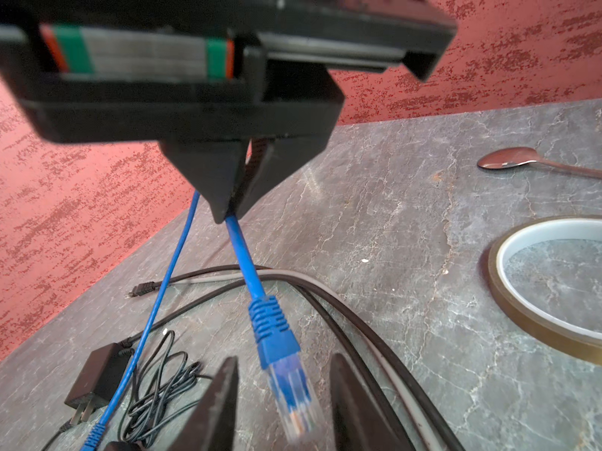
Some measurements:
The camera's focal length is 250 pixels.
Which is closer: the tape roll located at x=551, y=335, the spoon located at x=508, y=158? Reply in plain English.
Looking at the tape roll located at x=551, y=335 and the spoon located at x=508, y=158, the camera sits closer to the tape roll.
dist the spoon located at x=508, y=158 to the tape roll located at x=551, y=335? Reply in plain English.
Going straight from the spoon located at x=508, y=158 to the tape roll located at x=551, y=335 covers 17.3cm.
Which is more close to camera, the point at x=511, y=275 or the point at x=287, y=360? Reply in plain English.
Of the two, the point at x=511, y=275 and the point at x=287, y=360, the one nearest the camera is the point at x=287, y=360.
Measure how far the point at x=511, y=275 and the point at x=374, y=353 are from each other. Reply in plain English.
Straight-line distance, the point at x=511, y=275 to the point at x=374, y=353: 10.7cm.
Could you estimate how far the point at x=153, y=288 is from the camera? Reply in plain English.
Seen from the camera, the point at x=153, y=288 lies at a depth of 33.1cm.
